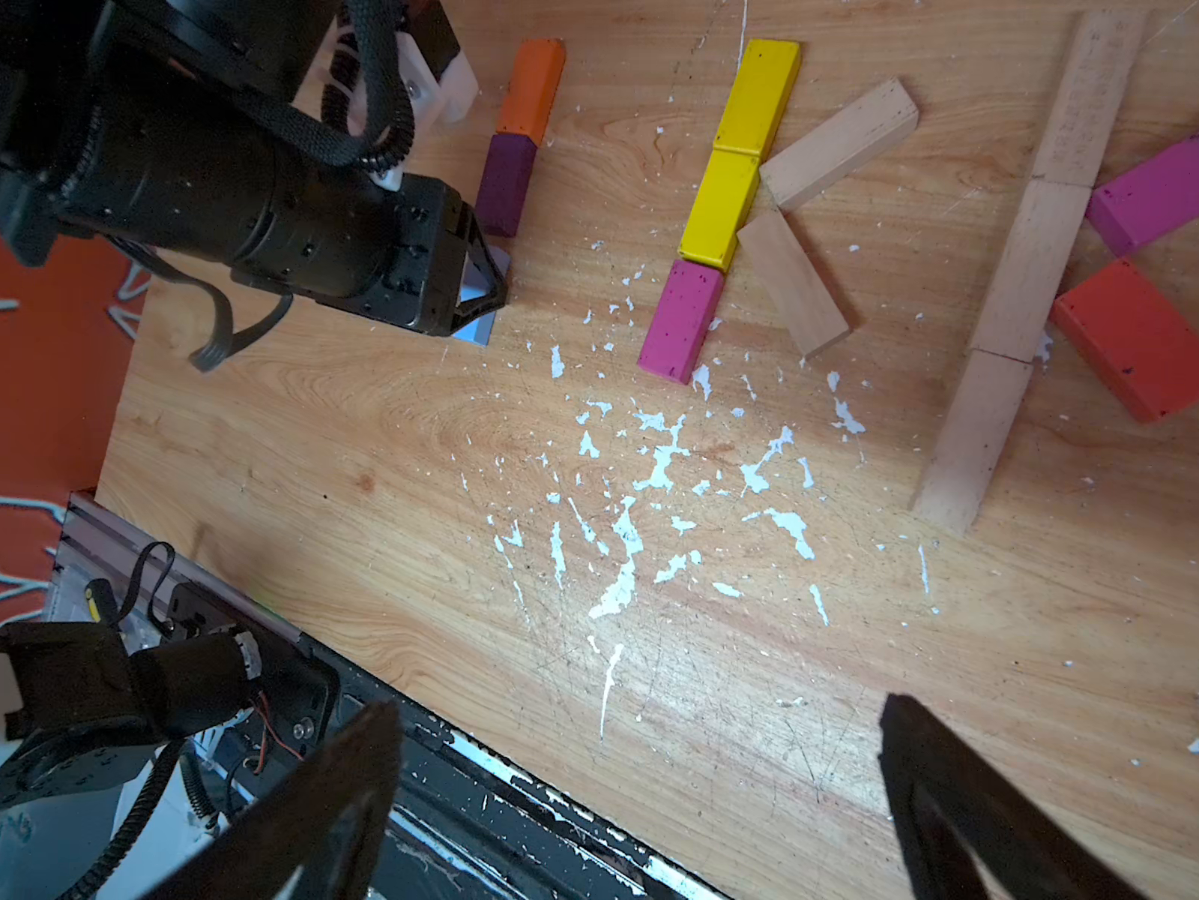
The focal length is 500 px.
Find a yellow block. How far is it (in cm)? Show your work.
Location: (769, 61)
Edges: (733, 87), (784, 105)
Apparent size = √((784 - 733)² + (105 - 87)²) = 54 px
Actual size ≈ 3.1 cm
Depth = focal length × actual size / apparent size = 500 × 3.1 / 54 = 28.7 cm
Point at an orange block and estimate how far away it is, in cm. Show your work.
Location: (539, 61)
Edges: (519, 133), (546, 40)
Apparent size = √((546 - 519)² + (133 - 40)²) = 97 px
Actual size ≈ 6.2 cm
Depth = focal length × actual size / apparent size = 500 × 6.2 / 97 = 32.0 cm
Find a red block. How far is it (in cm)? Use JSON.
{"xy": [1129, 332], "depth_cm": 21.0}
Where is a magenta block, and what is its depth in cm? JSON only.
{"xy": [1119, 211], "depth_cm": 21.6}
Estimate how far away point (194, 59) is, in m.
0.163
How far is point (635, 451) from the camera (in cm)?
30.1
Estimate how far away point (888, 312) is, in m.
0.258
